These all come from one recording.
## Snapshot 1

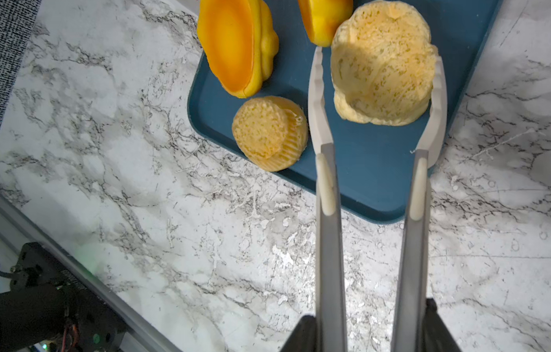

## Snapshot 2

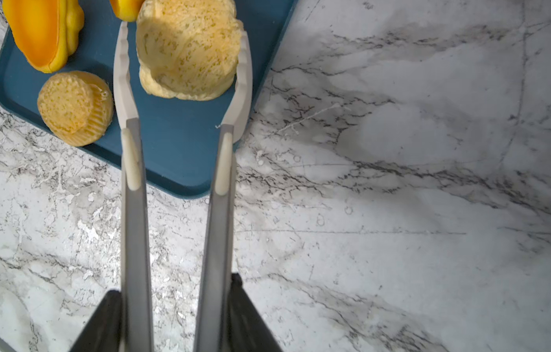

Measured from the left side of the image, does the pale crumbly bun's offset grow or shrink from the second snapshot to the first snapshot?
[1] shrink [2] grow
2
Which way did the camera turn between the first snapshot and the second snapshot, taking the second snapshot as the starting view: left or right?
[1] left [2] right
1
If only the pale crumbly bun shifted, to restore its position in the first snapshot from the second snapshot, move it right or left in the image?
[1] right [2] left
1
